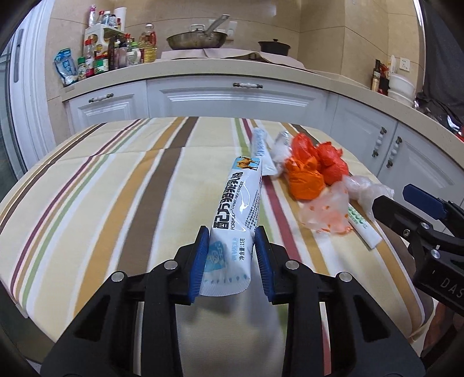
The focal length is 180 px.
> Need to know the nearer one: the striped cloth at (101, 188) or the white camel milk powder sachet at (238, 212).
The white camel milk powder sachet is in front.
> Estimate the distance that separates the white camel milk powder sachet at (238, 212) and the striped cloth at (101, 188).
They're about 191 millimeters apart.
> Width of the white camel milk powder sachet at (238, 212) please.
roughly 28 millimeters
